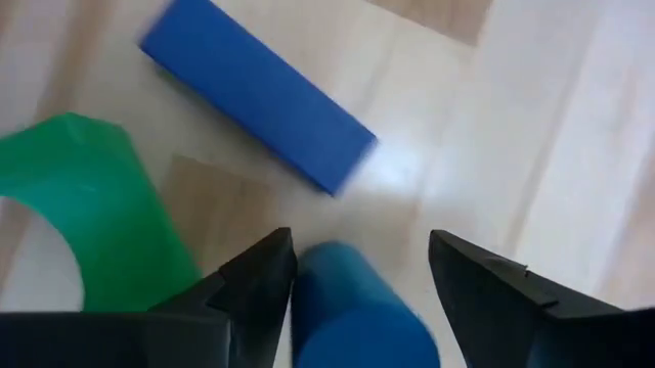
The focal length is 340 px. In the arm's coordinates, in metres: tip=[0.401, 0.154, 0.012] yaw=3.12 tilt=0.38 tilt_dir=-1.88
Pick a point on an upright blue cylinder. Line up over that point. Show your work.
Upright blue cylinder: at (352, 317)
Spot straight below the gripper: (358, 236)
Error right in the image ~ -0.013 m
Error up in the image ~ -0.006 m
Image right, in the arm's axes = (cos(yaw), sin(yaw)) = (cos(3.12), sin(3.12)) = (-1.000, 0.022)
Image up, in the arm's axes = (-sin(yaw), cos(yaw)) = (-0.022, -1.000)
Move = error right * image right + error up * image up = -0.013 * (-1.000, 0.022) + (-0.006) * (-0.022, -1.000) = (0.013, 0.006) m
Target = tip + move = (0.401, 0.154) + (0.013, 0.006) = (0.414, 0.160) m
Distance to move = sqrt(0.013**2 + 0.006**2) = 0.014 m
Lined up to begin with (within 0.02 m)? 0.014 < 0.02, so yes
